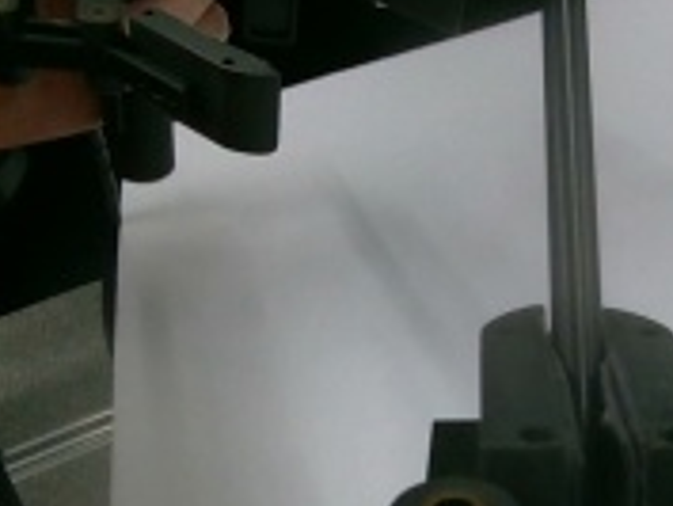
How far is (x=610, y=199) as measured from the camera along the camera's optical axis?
322mm

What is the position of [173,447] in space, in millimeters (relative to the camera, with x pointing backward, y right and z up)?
(-280, -52, -64)

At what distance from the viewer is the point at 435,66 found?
0.496 meters

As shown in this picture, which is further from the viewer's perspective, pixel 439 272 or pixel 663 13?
pixel 663 13

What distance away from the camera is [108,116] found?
314 millimetres

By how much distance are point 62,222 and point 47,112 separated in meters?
1.228

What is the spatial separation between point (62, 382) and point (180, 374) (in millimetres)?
1300

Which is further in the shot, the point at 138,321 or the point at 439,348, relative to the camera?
the point at 138,321

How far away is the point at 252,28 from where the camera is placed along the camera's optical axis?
0.302 meters

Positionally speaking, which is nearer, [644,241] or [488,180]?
[644,241]

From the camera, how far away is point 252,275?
355mm

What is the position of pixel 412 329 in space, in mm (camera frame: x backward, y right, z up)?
(-292, 28, -27)

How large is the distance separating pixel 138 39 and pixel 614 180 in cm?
20.2

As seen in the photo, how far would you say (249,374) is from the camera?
0.300 metres

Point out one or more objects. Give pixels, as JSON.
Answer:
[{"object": "slim shaft", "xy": [568, 116]}]

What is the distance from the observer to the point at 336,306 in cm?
31.9

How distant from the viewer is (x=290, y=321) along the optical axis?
320 mm

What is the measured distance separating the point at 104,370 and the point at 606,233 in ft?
4.373
